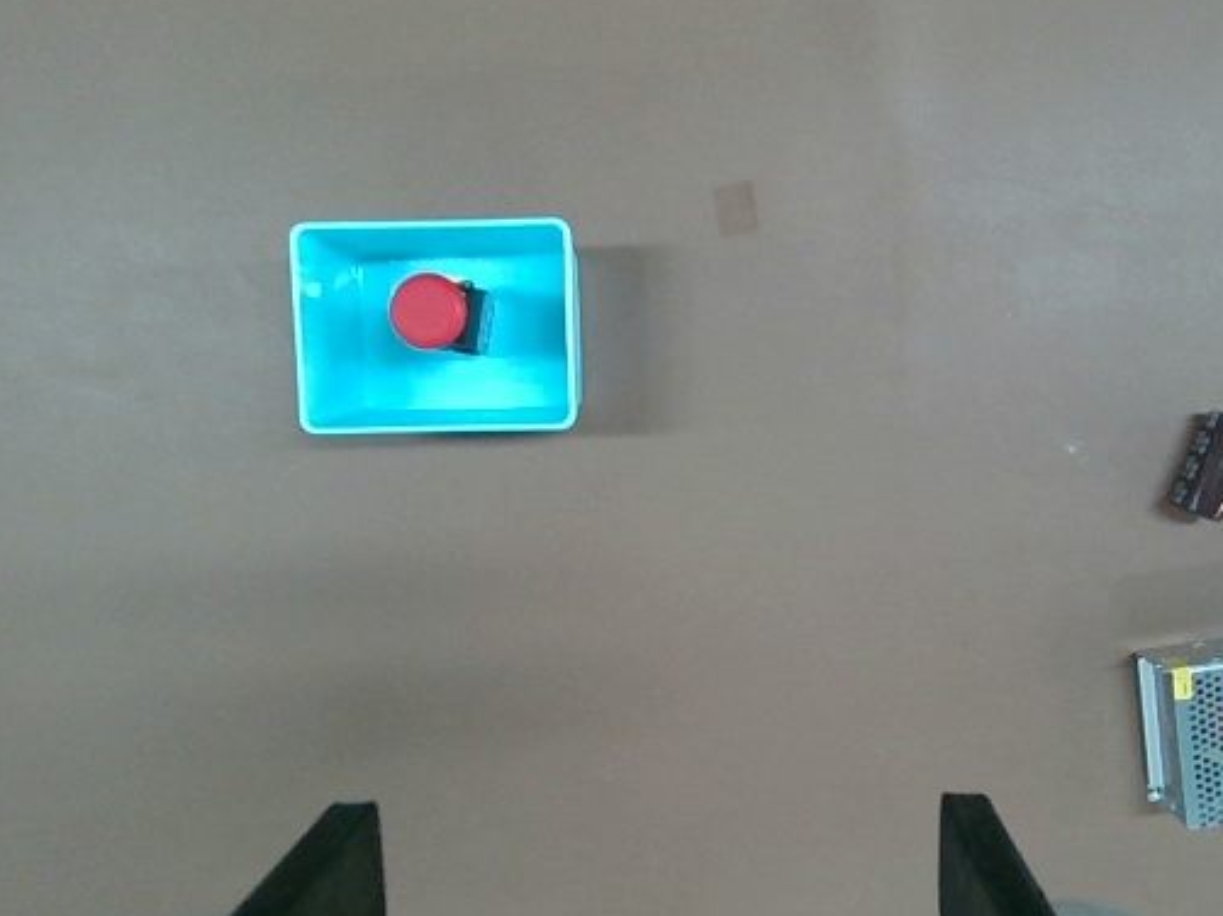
- range to the red button (millimetres): 471
- the red button - width (millimetres): 37
